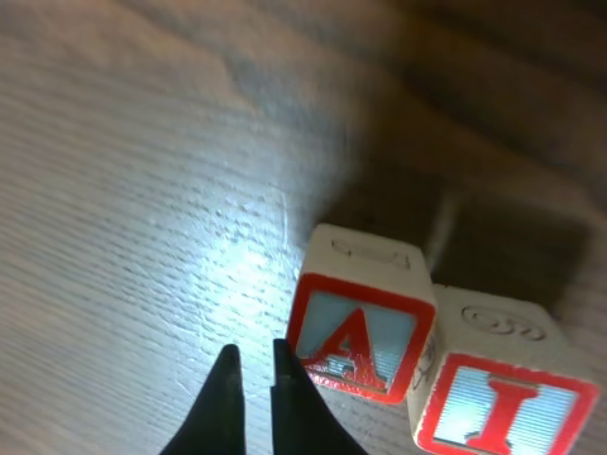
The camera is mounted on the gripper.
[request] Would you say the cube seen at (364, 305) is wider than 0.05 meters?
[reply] no
